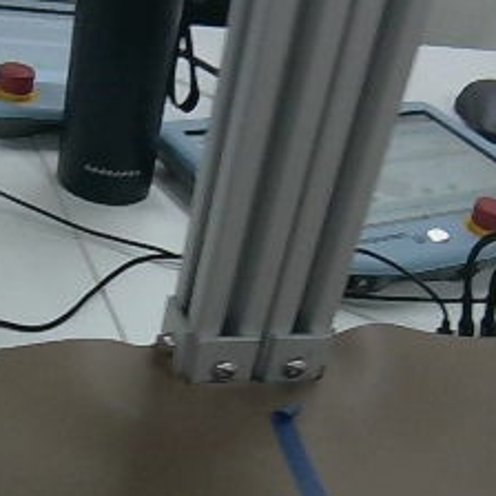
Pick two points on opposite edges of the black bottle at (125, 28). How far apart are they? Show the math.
True span ≈ 6.8 cm
Endpoints: (75, 22), (176, 35)
Span in pixels = √((176 − 75)² + (35 − 22)²) = 102 px
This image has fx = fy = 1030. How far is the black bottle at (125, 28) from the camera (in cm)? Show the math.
Distance = focal length × true span ÷ span in pixels = 1030 × 6.8 ÷ 102 = 68.7 cm
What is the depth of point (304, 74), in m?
0.34
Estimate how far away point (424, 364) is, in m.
0.47
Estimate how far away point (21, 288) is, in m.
0.64
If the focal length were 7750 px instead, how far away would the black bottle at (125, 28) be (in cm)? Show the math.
Distance = focal length × true span ÷ span in pixels = 7750 × 6.8 ÷ 102 = 516.7 cm
